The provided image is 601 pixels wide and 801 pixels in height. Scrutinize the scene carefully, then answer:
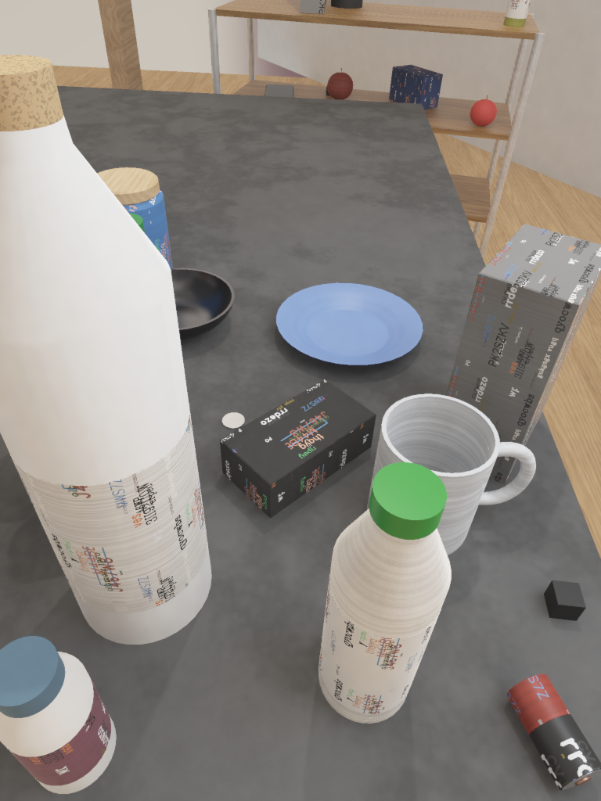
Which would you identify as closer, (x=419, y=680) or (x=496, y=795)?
(x=496, y=795)

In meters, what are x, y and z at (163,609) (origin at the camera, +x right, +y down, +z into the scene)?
(-0.082, 0.125, 0.337)

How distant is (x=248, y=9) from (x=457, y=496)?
1.323 m

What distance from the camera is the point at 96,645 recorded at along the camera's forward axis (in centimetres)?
35.3

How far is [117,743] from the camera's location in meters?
0.313

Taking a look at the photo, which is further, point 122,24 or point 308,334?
point 122,24

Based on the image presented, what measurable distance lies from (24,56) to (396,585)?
24.0cm

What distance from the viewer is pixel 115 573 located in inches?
11.79

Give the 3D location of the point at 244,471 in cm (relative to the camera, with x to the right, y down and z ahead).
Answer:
(-4.2, 5.4, 42.6)

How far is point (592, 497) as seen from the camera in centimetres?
127.0

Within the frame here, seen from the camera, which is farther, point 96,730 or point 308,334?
point 308,334

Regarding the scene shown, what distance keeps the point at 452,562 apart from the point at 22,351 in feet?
1.056

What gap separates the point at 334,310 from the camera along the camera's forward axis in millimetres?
643

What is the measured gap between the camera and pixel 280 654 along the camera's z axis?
352 mm

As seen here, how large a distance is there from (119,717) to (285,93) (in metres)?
1.504

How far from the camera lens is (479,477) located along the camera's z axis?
13.98 inches

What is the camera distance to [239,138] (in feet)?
3.633
